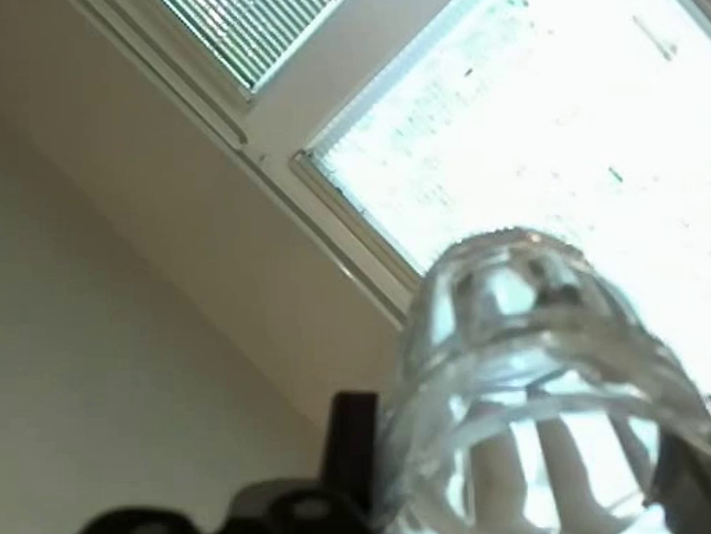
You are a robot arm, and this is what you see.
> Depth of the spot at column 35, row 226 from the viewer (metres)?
Approx. 2.516 metres
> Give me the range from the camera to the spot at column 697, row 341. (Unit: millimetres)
Approx. 2382 millimetres
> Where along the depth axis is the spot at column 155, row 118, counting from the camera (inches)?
Approx. 101.4 inches
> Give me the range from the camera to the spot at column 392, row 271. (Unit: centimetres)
Approx. 255.5 centimetres
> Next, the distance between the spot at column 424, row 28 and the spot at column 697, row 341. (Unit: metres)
Approx. 0.956 metres
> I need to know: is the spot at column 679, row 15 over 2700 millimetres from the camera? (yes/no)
No
